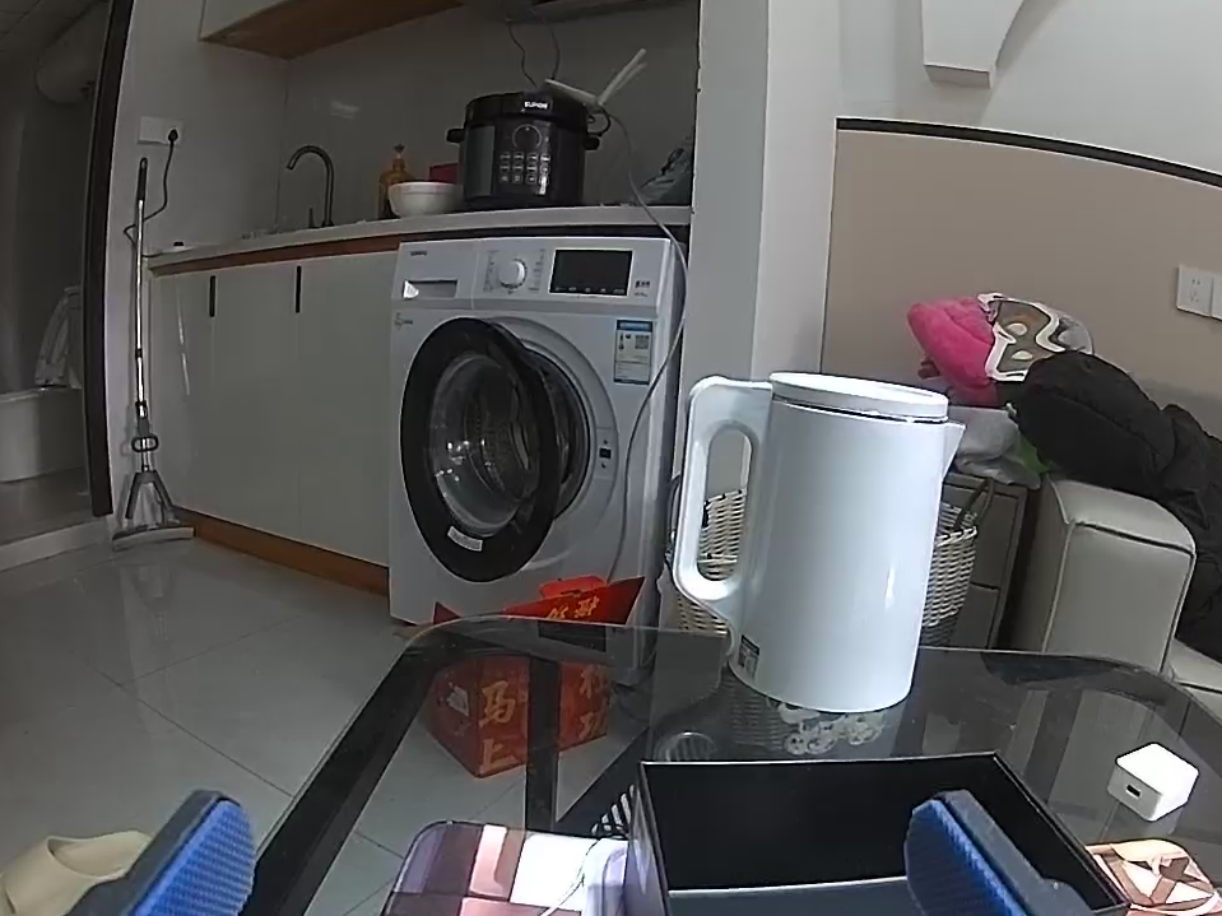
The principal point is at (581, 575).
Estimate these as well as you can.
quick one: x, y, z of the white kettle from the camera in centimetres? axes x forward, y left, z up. (50.6, -16.2, -2.0)
